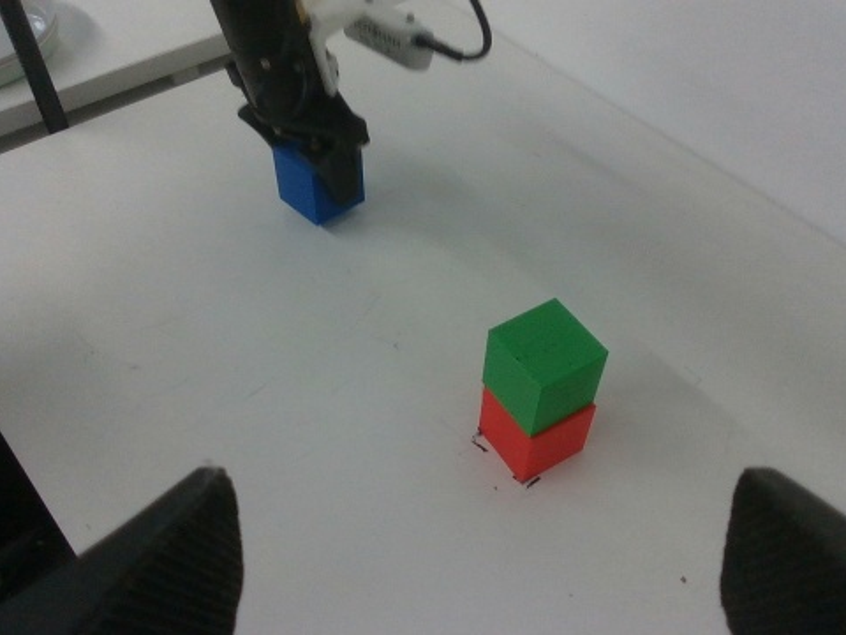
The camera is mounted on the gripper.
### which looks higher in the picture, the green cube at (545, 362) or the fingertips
the green cube at (545, 362)

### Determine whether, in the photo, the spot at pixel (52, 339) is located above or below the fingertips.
above

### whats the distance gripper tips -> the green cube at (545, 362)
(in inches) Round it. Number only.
13

